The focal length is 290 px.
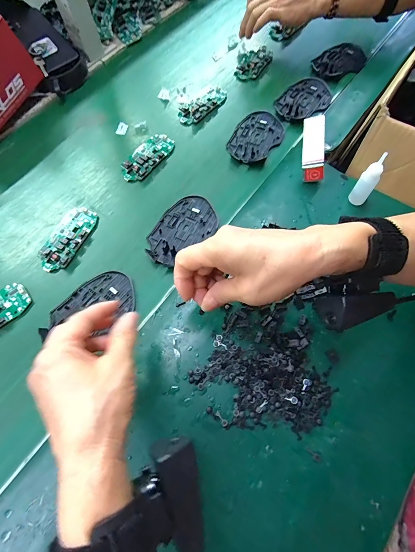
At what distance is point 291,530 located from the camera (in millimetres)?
255

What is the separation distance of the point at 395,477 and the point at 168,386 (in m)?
0.228

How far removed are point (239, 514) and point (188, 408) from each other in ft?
0.324

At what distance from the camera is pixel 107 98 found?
1.723ft

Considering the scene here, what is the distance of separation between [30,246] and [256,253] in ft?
1.029

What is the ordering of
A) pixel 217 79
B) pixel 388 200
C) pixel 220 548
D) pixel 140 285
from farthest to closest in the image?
pixel 217 79 → pixel 388 200 → pixel 140 285 → pixel 220 548

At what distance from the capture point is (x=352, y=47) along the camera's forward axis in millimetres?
542

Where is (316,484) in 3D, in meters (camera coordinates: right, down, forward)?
(0.101, 0.193, 0.265)

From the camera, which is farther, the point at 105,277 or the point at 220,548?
the point at 105,277

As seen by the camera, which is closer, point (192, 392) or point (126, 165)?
point (192, 392)

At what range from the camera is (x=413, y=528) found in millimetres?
272

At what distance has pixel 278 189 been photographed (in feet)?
1.329

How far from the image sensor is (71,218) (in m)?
0.395

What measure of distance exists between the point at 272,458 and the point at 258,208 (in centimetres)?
29.0

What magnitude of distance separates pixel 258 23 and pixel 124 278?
1.610 ft

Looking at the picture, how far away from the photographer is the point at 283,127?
1.520 ft

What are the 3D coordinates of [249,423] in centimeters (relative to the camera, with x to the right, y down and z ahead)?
(4.2, 14.7, 28.5)

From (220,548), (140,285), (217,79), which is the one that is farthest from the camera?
(217,79)

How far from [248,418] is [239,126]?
422 millimetres

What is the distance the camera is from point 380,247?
0.728 ft

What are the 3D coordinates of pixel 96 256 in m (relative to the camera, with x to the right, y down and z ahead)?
(-0.145, -0.025, 0.375)

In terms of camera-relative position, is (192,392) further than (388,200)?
No

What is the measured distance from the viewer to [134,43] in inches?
22.19
